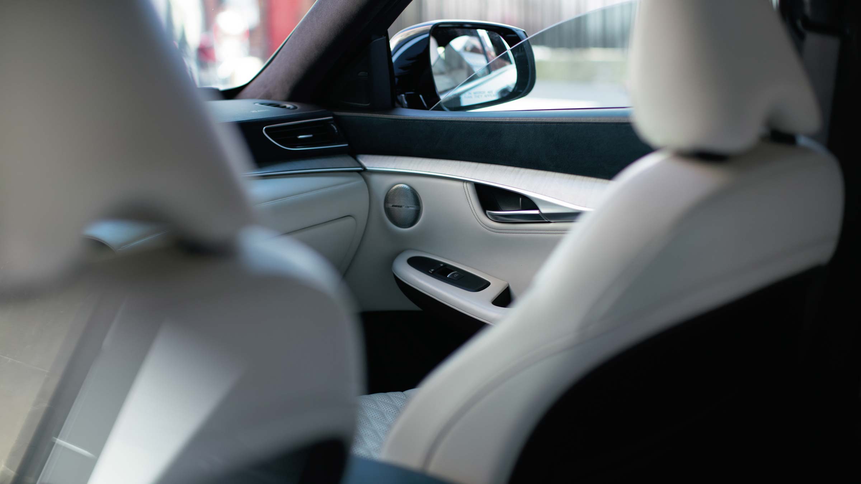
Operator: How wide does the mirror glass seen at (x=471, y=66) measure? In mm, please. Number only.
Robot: 157
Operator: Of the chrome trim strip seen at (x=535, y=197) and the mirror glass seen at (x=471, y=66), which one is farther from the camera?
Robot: mirror glass
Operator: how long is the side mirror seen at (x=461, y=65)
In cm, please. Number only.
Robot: 23.6
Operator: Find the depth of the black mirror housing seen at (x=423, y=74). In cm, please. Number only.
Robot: 163.1
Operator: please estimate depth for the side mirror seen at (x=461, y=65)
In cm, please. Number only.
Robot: 162.4
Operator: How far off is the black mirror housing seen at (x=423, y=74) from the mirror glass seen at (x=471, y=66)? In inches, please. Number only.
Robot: 3.3
